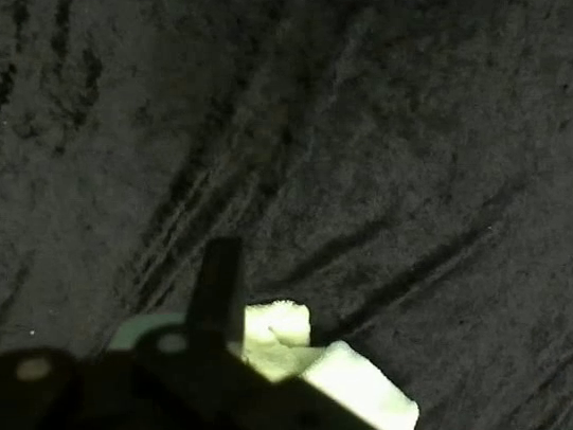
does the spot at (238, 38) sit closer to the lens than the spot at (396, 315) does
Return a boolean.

true

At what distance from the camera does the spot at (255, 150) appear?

Roughly 45.8 cm.

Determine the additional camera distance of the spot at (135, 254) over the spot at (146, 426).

It's 36.0 cm deeper.

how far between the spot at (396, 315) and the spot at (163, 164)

Roughly 18.8 cm.

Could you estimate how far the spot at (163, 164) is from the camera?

I'd say 45.3 cm.

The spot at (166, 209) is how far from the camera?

46.5 cm.

